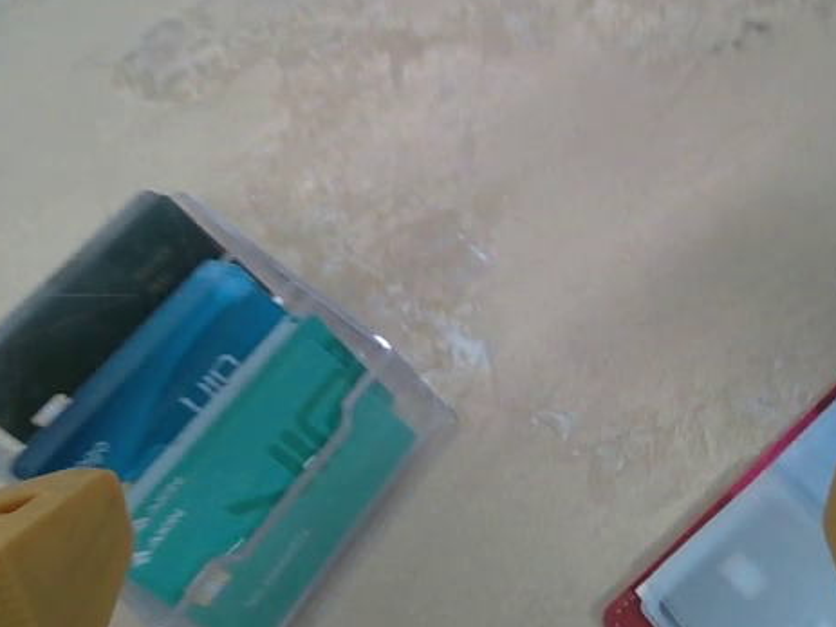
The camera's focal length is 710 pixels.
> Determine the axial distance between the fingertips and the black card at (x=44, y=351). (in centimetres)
11.5
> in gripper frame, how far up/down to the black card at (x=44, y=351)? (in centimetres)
down: 6.1
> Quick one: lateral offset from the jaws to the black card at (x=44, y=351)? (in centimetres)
left: 13.7
